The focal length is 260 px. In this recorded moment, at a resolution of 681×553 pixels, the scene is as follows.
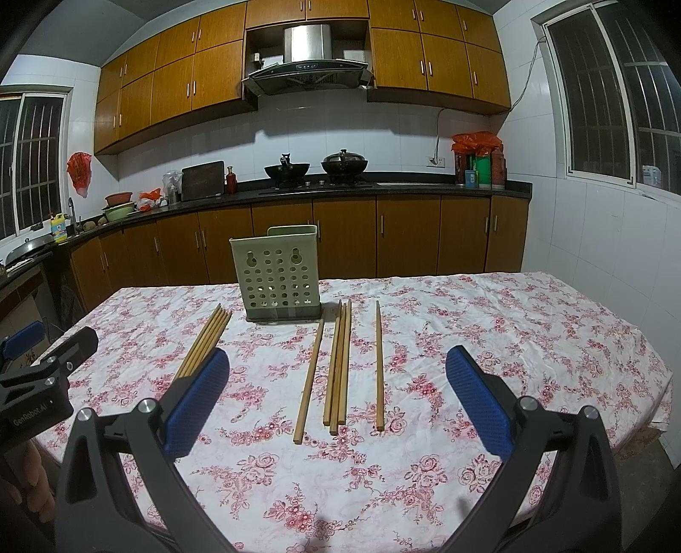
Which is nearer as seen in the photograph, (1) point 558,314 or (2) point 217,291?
(1) point 558,314

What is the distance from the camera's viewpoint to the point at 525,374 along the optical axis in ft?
0.834

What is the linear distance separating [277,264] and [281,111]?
1.942 metres

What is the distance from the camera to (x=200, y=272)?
5.358ft

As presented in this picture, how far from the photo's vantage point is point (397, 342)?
35.5 cm

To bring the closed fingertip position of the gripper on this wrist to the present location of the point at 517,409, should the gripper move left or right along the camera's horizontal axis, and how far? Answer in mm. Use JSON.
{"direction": "right", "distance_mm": 57}

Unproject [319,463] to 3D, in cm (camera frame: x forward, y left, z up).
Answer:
(19.0, 1.7, -16.5)

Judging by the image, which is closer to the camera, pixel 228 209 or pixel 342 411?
pixel 342 411

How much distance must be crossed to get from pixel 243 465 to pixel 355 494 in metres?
0.103

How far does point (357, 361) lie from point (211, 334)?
239 mm

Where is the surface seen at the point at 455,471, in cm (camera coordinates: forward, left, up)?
(16.5, -10.2, -17.0)

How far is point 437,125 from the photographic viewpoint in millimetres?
1812

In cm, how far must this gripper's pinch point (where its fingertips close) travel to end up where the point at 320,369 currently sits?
20.1

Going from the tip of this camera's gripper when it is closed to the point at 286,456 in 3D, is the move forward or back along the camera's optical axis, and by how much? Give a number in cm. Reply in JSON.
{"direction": "forward", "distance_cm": 6.6}

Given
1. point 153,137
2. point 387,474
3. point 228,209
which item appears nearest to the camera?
point 387,474

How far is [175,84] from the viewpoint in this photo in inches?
50.52

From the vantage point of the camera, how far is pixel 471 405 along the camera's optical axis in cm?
8.6

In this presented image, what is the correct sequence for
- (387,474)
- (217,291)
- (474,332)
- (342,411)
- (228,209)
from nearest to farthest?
(387,474), (342,411), (474,332), (217,291), (228,209)

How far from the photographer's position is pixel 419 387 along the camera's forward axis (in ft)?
0.885

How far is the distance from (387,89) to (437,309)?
1723 mm

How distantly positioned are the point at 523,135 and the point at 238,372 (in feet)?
7.260

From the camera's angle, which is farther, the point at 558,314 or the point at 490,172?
the point at 490,172

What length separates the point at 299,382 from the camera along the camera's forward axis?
0.290 m

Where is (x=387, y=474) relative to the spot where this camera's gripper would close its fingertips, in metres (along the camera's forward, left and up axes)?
(0.046, -0.041, -0.132)

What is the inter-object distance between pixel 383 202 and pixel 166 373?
1.445 meters

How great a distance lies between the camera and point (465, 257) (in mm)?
1637

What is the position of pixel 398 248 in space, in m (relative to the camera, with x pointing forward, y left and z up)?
(1.609, -0.372, 0.186)
